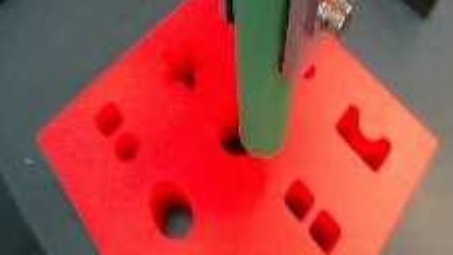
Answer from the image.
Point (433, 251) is 0.0 centimeters above the table.
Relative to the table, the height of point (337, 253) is 4.9 centimeters.
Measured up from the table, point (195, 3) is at 5.0 centimeters.
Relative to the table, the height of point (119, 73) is 5.0 centimeters.
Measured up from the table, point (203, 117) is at 5.0 centimeters.
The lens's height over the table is 27.7 centimeters.
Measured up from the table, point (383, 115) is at 5.0 centimeters.
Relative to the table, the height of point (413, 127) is 5.0 centimeters.
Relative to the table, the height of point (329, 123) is 5.0 centimeters.
